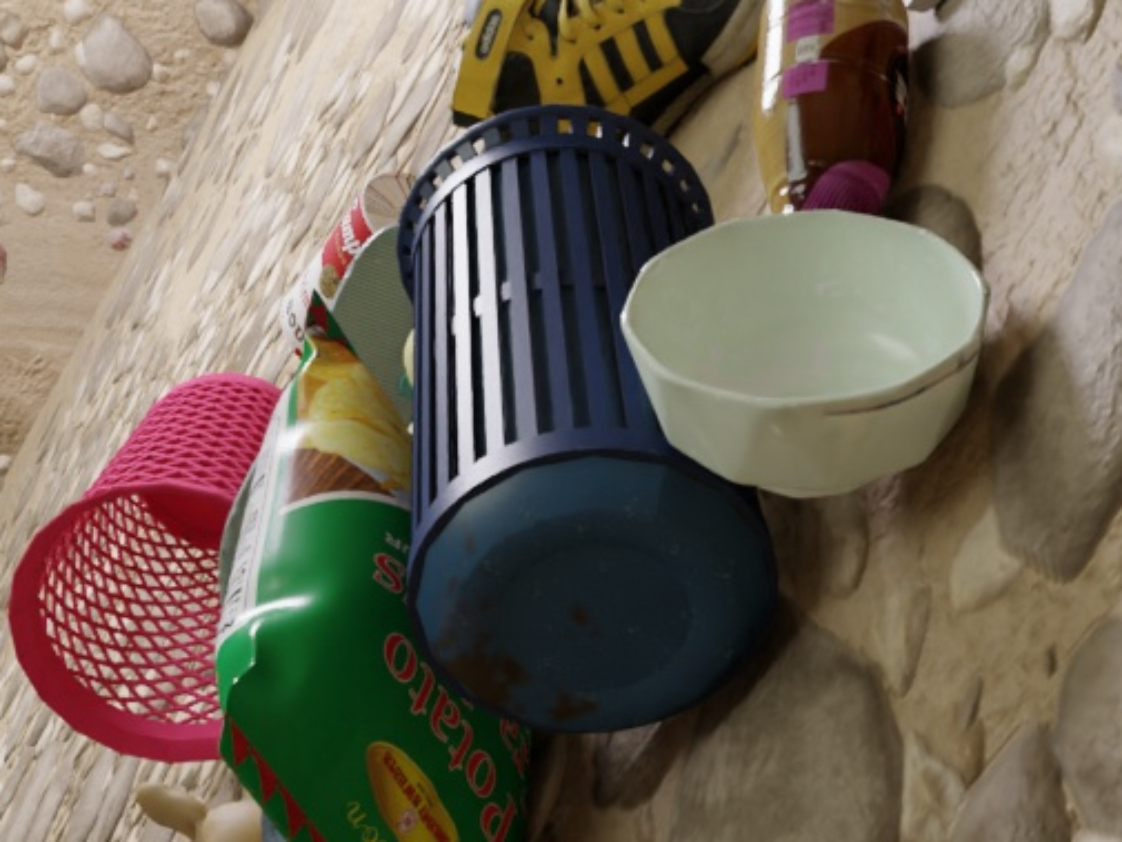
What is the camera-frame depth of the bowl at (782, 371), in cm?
66.7
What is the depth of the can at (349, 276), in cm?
130.1
